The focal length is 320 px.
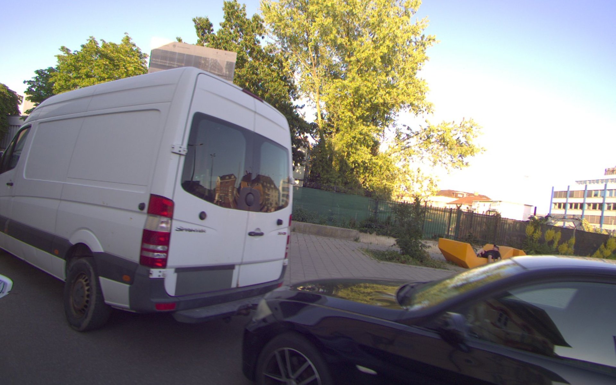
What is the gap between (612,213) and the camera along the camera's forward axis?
260 ft

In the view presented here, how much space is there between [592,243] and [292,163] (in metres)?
23.3

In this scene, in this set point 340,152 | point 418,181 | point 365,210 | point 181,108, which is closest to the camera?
point 181,108

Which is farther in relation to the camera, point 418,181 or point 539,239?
point 418,181

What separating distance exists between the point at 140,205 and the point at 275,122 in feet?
5.70

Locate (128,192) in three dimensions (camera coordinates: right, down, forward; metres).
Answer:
(-1.61, -0.08, 2.83)

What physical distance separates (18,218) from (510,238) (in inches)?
859

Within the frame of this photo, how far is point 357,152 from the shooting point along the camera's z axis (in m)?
27.4

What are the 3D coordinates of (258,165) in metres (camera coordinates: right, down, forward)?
(-0.54, -0.37, 3.36)

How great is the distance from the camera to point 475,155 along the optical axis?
29.7 meters

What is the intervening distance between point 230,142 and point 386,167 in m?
26.1

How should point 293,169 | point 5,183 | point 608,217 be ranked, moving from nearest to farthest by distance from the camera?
point 293,169 < point 5,183 < point 608,217

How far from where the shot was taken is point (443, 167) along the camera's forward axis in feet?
102

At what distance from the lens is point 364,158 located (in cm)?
2607

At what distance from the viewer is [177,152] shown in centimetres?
271

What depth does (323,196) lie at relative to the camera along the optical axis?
17.9m

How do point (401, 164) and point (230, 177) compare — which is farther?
point (401, 164)

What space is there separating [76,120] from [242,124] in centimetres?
216

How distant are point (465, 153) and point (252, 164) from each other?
30.6 m

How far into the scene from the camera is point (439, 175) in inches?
1191

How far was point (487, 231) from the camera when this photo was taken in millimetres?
18569

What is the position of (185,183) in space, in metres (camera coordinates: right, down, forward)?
(-1.06, -0.15, 2.72)

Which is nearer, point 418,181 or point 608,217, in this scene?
point 418,181
